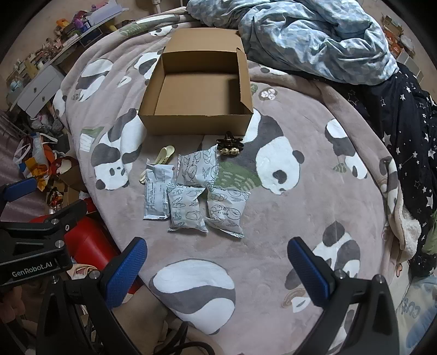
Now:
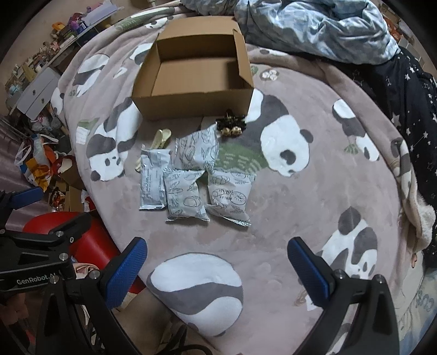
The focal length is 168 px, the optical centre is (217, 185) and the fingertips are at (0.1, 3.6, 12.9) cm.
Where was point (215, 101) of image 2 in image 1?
[216, 123]
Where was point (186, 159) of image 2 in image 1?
[189, 177]
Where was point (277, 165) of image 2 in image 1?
[269, 184]
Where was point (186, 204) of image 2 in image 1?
[187, 218]
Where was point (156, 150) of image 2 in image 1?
[160, 165]
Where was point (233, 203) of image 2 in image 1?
[229, 218]
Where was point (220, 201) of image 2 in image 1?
[218, 216]
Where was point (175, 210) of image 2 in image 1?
[177, 222]
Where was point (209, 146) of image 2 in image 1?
[209, 166]
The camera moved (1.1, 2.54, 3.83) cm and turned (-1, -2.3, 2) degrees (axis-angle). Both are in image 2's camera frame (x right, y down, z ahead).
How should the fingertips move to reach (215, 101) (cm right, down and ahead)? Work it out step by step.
Same point in image 1: (216, 123)
Lens distortion: too large to triangulate
Depth ≈ 29.6 cm
Right of the camera ≈ -0.4 cm
Down from the camera ≈ -16.3 cm
Offset = (right, down, depth) − fingertips = (-0.4, -16.3, 29.6) − (0.1, 3.6, 12.9) = (-0.5, -19.9, 16.7) cm
Between the fingers? no
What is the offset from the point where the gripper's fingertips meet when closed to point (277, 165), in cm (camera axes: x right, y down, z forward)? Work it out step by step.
Same point in image 1: (269, 184)
Lens distortion: small
Corrected for the turn = (269, 184) rotated by (1, 2.3, -2) degrees = (276, 179)
Disparity in y = 179 − 165 = 14 px
Pixels from centre = 179 − 185 = -6 px
Depth = (focal length × move down − pixels from centre × move ahead) ÷ disparity = (168 × 2.54 − (-6) × 3.83) ÷ 14 = (426.72 − (-22.98)) ÷ 14 = 449.7 ÷ 14 = 32.1 cm
Right of the camera ≈ 11.9 cm
Down from the camera ≈ -4.1 cm
Offset = (right, down, depth) − fingertips = (11.9, -4.1, 32.1) − (0.1, 3.6, 12.9) = (11.8, -7.7, 19.2) cm
Between the fingers? no
